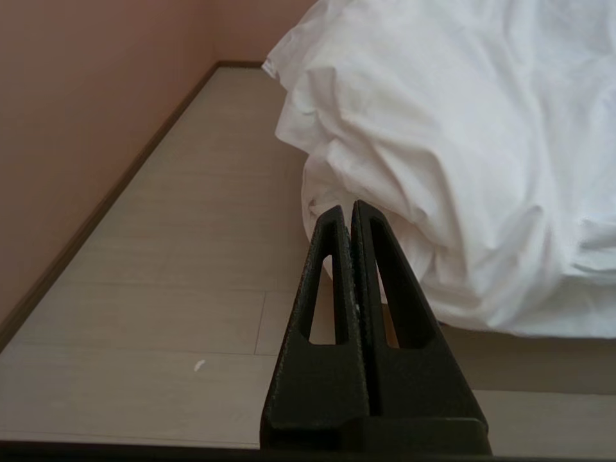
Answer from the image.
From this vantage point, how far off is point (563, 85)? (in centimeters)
47.9 cm.
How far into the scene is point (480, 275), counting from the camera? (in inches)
It's 15.2 in away.
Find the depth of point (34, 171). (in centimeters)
100.5 cm from the camera.
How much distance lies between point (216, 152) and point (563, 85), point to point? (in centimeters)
It's about 137.1 cm.
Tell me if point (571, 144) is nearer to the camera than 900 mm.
yes
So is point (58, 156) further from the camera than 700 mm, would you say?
yes
